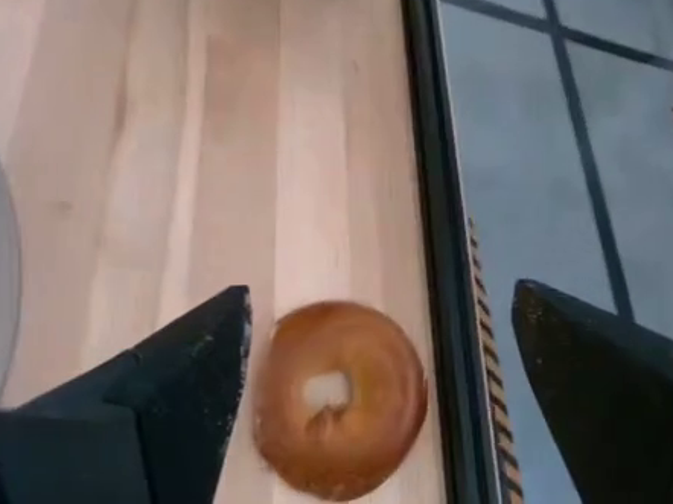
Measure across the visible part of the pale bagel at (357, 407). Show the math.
Real size ≈ 9.1 cm
Opposite edges: (260, 370), (417, 430)
Size in pixels = sqrt((417 - 260)^2 + (430 - 370)^2) = 168 px
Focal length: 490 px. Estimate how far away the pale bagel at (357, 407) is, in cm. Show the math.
Depth = focal length * real size / size in pixels = 490 * 9.1 / 168 = 26.5 cm
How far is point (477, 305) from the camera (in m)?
0.32
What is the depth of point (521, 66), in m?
1.95
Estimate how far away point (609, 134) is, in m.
2.00
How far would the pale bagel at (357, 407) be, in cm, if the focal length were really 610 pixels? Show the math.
Depth = focal length * real size / size in pixels = 610 * 9.1 / 168 = 33.0 cm
